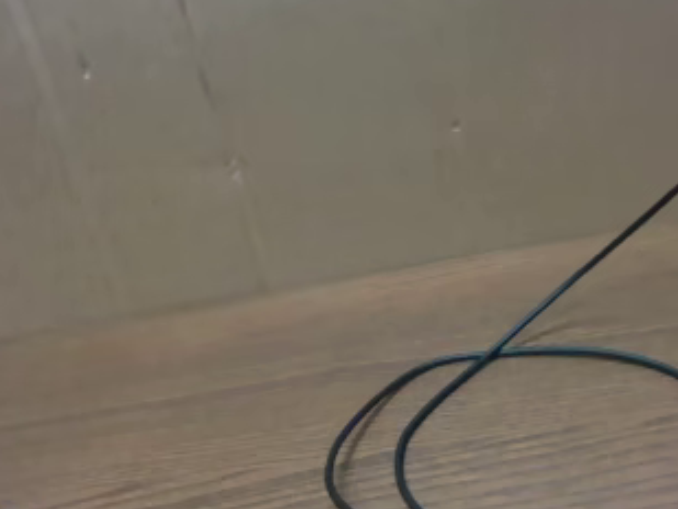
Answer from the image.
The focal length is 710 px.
The range from the camera to the spot at (308, 128) is 61 cm.
Comparing the spot at (156, 84) and the spot at (496, 360), the smaller distance from the camera belongs to the spot at (496, 360).
As for the spot at (676, 115) and the spot at (374, 378), the farther away is the spot at (676, 115).
The distance between the lens and the spot at (62, 80) is 61 cm.
In camera coordinates, the spot at (286, 200) has a depth of 63 cm.
Going straight from the spot at (156, 84) to the spot at (676, 115) covers 42 cm.
